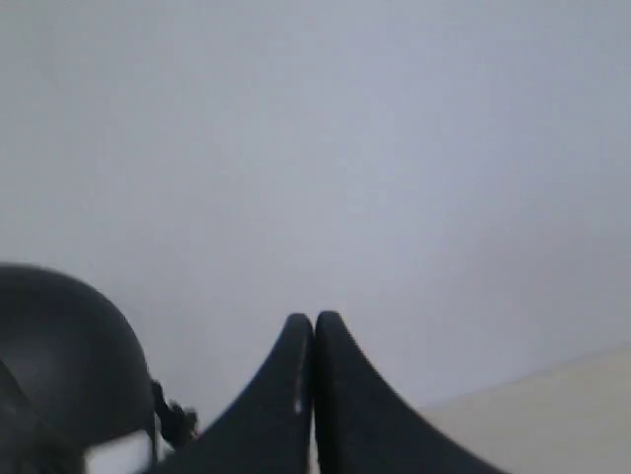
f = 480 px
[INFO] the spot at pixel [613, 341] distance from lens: 67 centimeters
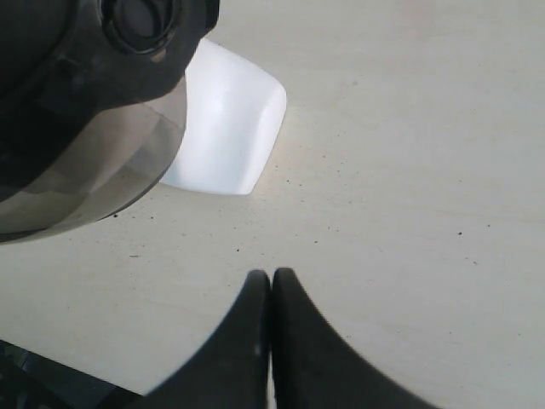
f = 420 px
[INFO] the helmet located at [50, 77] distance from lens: 14 centimeters
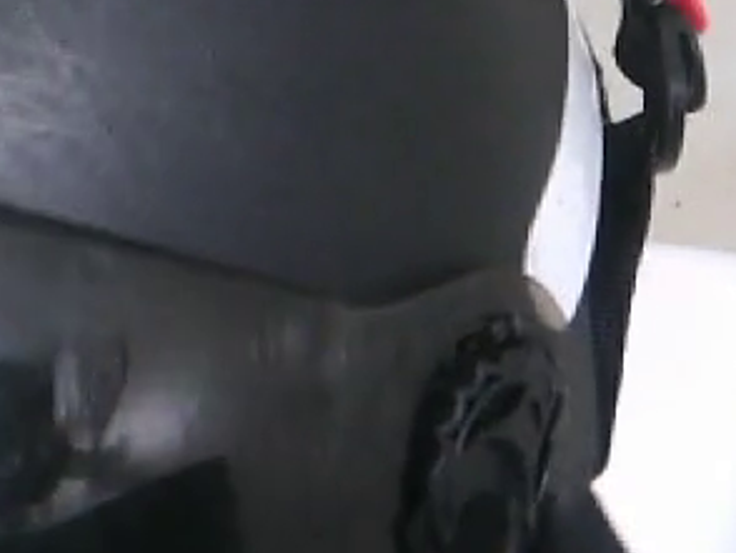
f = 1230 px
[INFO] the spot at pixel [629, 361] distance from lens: 35 centimeters
